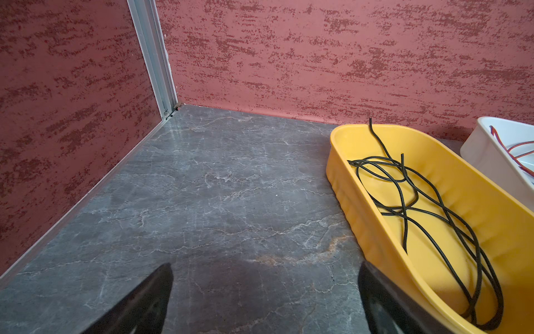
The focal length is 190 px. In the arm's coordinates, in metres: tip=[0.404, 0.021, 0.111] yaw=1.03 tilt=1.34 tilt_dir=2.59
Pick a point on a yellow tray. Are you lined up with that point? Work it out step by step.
Yellow tray: at (414, 274)
Where the gripper would land if it went straight down: (254, 329)
Offset right in the image ≈ 0.114 m
Offset up in the image ≈ 0.017 m
Image right, in the arm's axes = (cos(yaw), sin(yaw)) = (cos(1.03), sin(1.03)) = (0.515, 0.857)
Image up, in the arm's axes = (-sin(yaw), cos(yaw)) = (-0.857, 0.515)
Move = offset right * image right + offset up * image up = 0.114 * (0.515, 0.857) + 0.017 * (-0.857, 0.515) = (0.044, 0.106) m
Goal = tip + move = (0.404, 0.021) + (0.044, 0.106) = (0.448, 0.127) m
Length of the move = sqrt(0.044^2 + 0.106^2) = 0.115 m
Lined up (within 0.02 m)? 0.115 >= 0.02, so no
